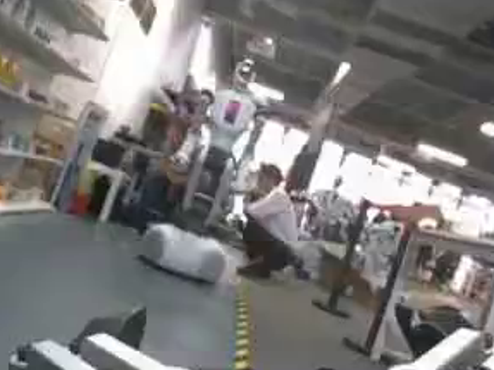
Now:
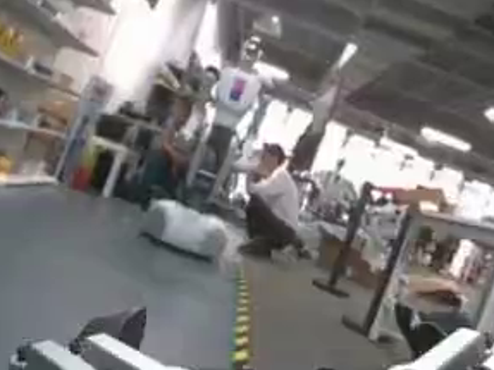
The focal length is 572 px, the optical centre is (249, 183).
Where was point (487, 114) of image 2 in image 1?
[483, 128]
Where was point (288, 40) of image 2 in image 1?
[282, 61]
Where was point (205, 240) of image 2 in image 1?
[203, 262]
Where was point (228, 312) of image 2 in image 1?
[227, 336]
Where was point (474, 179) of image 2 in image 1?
[471, 194]
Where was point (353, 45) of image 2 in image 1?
[347, 64]
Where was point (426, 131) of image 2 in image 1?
[422, 147]
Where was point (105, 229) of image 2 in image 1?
[103, 255]
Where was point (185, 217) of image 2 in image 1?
[182, 240]
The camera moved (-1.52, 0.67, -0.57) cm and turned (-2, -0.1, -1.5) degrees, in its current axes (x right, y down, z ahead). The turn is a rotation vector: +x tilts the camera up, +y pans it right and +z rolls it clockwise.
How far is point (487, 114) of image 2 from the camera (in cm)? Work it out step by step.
Same point in image 1: (483, 128)
Lens distortion: small
Without the rotation = (483, 128) rotated by (2, 0.1, 1.5) degrees = (487, 114)
Parallax in x = 487 − 487 = 0 px, too small to triangulate
Depth by eye ≈ 793.1 cm
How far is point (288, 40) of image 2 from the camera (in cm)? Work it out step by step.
Same point in image 1: (282, 61)
Lens distortion: small
Without the rotation = (282, 61) rotated by (2, 0.1, 1.5) degrees = (287, 41)
Parallax in x = 287 − 288 = -1 px, too small to triangulate
Depth by eye ≈ 801.8 cm
